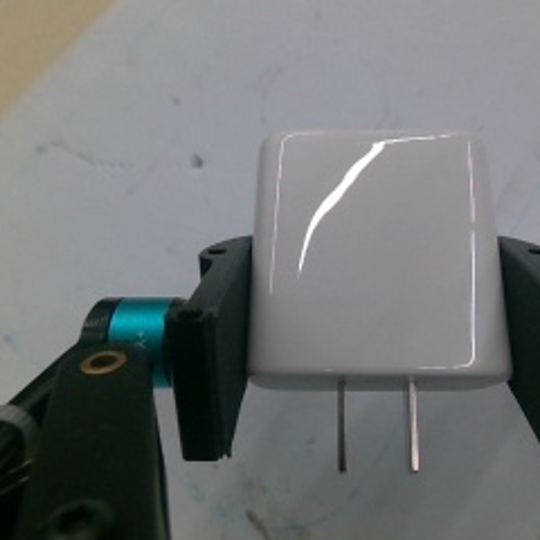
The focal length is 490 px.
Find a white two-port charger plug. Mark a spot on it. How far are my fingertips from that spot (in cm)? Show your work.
Where the fingertips would meet: pixel (373, 298), depth ≈ 11.2 cm
White two-port charger plug: pixel (376, 318), depth ≈ 9.0 cm
Forward = object depth - fingertip depth = 9.0 - 11.2 = -2.2 cm
Right of the fingertips ≈ -0.1 cm
Down from the fingertips ≈ 0.2 cm
Straight-line distance = sqrt(forward^2 + right^2 + down^2) = sqrt((-2.2)^2 + (-0.1)^2 + 0.2^2) = 2.2 cm
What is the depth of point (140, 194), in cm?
18.3
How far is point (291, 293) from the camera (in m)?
0.09
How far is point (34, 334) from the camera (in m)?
0.17
